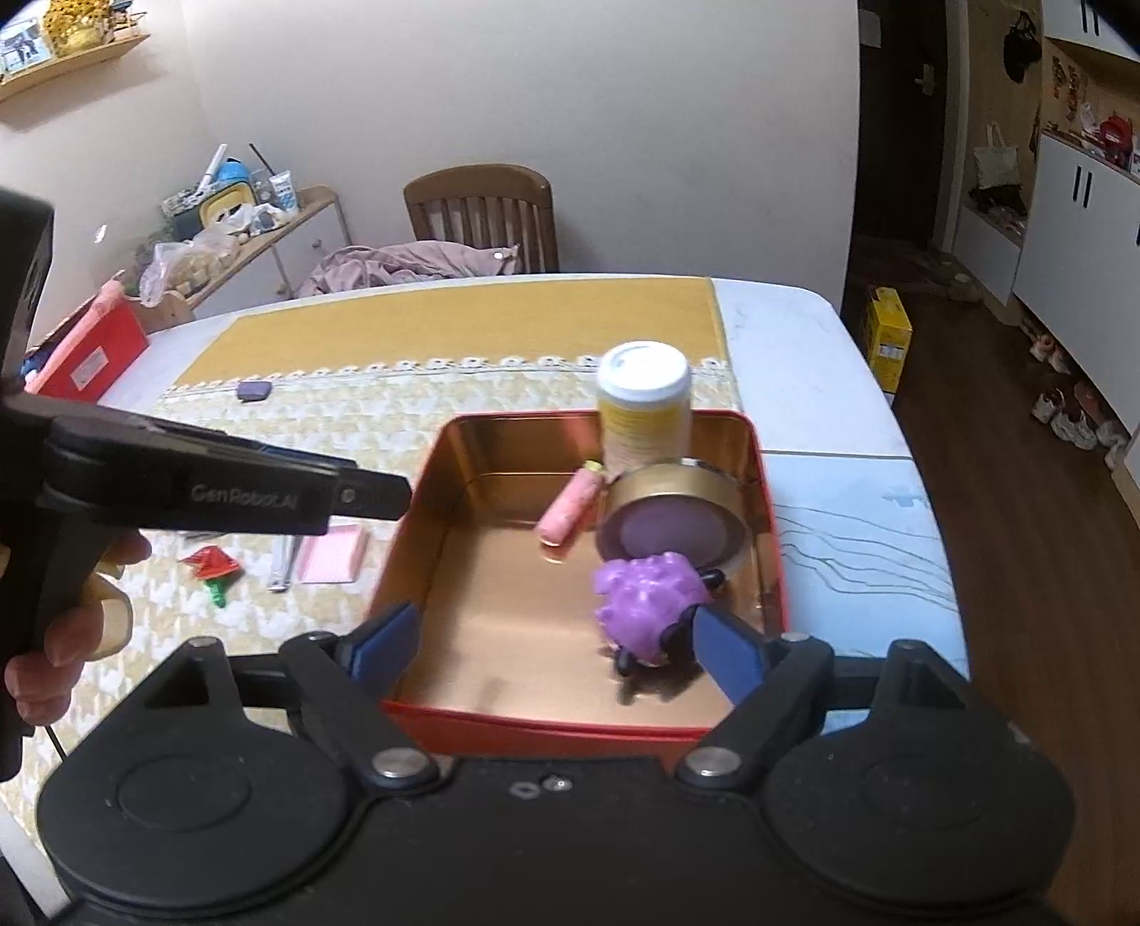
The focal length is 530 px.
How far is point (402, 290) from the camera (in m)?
0.620
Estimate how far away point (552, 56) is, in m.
0.872
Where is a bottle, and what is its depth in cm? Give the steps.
Pixel: (643, 377)
Edge pixels: (599, 410), (690, 407)
Size in pixels = sqrt((690 - 599)**2 + (410 - 407)**2) = 91 px
Physical size ~ 4.3 cm
Distance = focal length * physical size / size in pixels = 530 * 4.3 / 91 = 25.0 cm
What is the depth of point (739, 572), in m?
0.282
